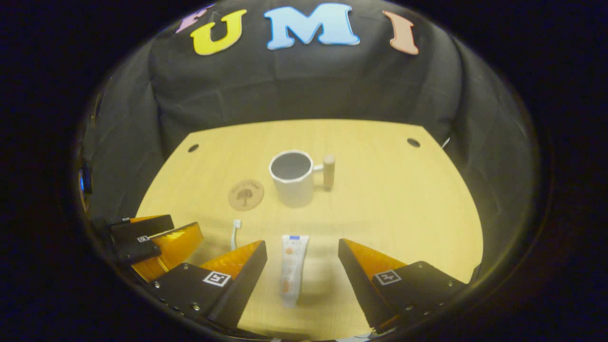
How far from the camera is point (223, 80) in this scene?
22.54 inches

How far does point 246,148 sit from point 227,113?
1.606 ft

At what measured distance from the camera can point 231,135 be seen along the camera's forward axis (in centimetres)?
54.5

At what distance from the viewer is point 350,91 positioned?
0.54m

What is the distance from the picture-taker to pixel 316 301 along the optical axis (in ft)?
0.63

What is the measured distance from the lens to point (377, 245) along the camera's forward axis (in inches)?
9.68

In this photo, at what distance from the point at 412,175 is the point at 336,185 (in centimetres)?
21.6

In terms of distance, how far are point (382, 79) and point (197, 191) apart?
84.1 cm

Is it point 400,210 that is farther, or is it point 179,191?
point 179,191

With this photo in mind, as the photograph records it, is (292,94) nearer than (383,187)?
No

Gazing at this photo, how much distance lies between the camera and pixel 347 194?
32.4cm

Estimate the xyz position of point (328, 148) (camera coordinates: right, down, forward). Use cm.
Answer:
(8.4, -12.3, 43.3)

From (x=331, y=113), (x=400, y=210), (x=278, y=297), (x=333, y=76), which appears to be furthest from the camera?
(x=331, y=113)

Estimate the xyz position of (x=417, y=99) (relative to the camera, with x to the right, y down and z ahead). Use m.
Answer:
(0.561, -0.466, 0.475)

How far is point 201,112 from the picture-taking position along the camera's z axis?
73.0 cm

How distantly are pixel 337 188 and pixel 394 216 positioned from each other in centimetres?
14.3

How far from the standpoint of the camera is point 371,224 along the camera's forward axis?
0.28m

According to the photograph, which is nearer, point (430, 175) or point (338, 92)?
point (430, 175)

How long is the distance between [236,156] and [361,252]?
0.45 meters

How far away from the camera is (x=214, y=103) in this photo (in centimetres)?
68.9

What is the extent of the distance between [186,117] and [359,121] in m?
1.02

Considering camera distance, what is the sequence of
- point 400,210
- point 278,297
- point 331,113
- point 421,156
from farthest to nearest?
point 331,113 > point 421,156 > point 400,210 > point 278,297

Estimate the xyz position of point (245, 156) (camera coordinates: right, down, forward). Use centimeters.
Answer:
(-16.5, -10.2, 45.0)
